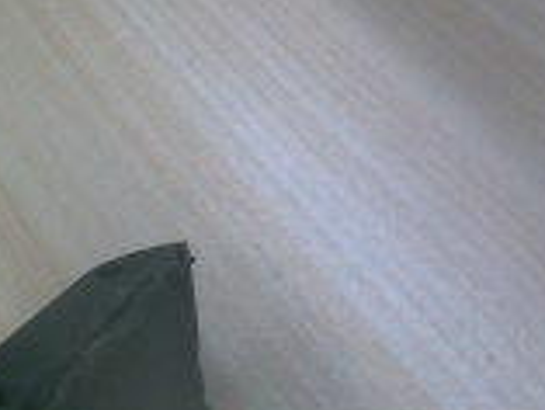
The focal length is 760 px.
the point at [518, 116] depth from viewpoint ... 12.0 cm
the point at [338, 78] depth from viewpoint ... 13.1 cm
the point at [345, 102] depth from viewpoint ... 12.8 cm
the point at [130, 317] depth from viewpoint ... 7.7 cm
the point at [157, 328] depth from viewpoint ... 8.2 cm
